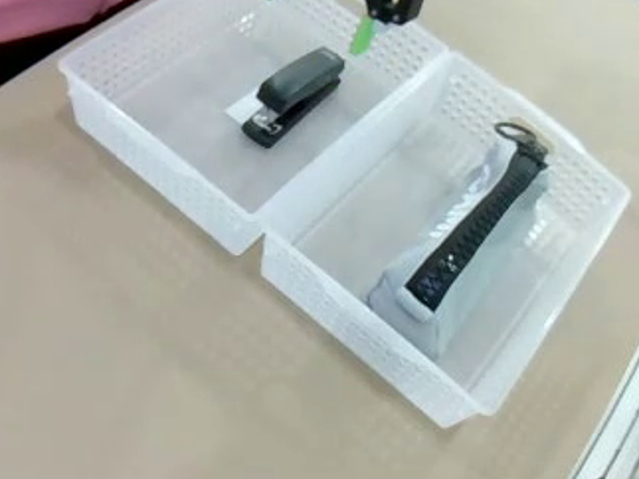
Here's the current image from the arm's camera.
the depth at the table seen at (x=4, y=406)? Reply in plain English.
Its depth is about 46.7 centimeters.
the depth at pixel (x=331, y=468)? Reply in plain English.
Its depth is about 50.5 centimeters.
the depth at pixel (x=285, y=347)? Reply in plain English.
Its depth is about 54.6 centimeters.
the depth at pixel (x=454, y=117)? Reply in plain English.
Its depth is about 70.1 centimeters.
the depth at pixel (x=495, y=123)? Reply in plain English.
Its depth is about 67.8 centimeters.
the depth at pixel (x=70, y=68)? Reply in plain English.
Its depth is about 54.9 centimeters.
